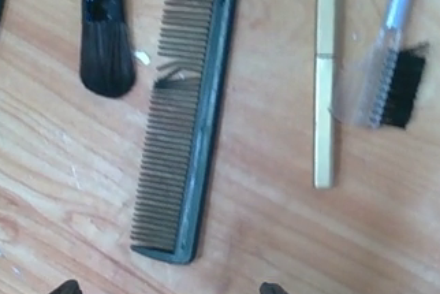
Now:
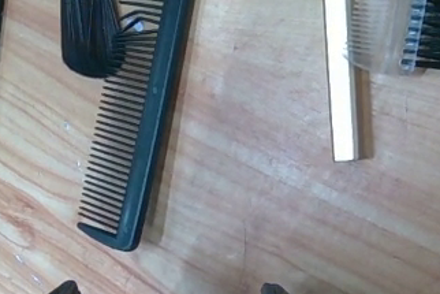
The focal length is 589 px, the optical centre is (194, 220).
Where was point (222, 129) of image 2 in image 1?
[217, 152]
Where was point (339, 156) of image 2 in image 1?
[318, 184]
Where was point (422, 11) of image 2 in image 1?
[387, 86]
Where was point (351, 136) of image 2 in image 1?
[329, 170]
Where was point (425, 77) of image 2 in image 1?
[382, 130]
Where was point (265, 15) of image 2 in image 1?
[262, 68]
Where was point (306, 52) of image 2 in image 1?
[294, 101]
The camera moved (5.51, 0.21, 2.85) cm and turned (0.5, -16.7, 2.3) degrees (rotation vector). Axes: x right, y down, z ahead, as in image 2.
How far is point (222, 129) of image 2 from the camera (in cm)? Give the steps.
Match in image 1: (217, 152)
Lens distortion: small
With the camera's turn undone = (217, 152) rotated by (-0.5, 16.7, -2.3) degrees = (393, 149)
Parallax in x = 393 − 222 = 171 px
Pixels from centre = 393 − 194 = 199 px
Depth = (focal length × move right − pixels from centre × move ahead) ÷ parallax = (589 × 5.51 − 199 × 2.85) ÷ 171 = (3245.39 − 567.15) ÷ 171 = 2678.24 ÷ 171 = 15.7 cm
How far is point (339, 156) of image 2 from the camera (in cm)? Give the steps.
Match in image 1: (318, 184)
Lens distortion: small
With the camera's turn undone = (318, 184) rotated by (-0.5, 16.7, -2.3) degrees = (513, 176)
Parallax in x = 513 − 339 = 174 px
Pixels from centre = 513 − 194 = 319 px
Depth = (focal length × move right − pixels from centre × move ahead) ÷ parallax = (589 × 5.51 − 319 × 2.85) ÷ 174 = (3245.39 − 909.15) ÷ 174 = 2336.24 ÷ 174 = 13.4 cm
